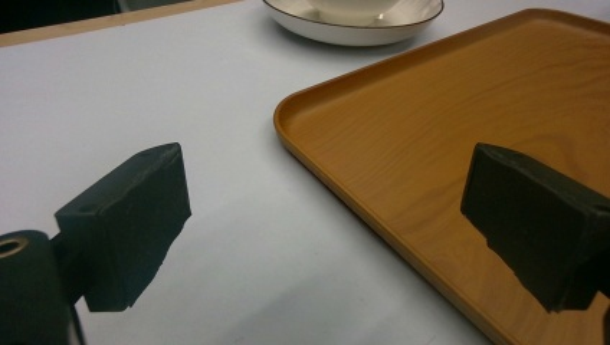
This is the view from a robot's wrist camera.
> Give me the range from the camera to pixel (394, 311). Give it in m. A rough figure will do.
0.12 m
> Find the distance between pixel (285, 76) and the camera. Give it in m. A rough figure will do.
0.25 m
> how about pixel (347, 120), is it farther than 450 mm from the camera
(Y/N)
N
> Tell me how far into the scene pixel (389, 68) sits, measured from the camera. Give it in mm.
247 mm
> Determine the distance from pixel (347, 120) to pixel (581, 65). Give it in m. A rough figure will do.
0.24 m
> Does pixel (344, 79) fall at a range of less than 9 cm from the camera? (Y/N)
N
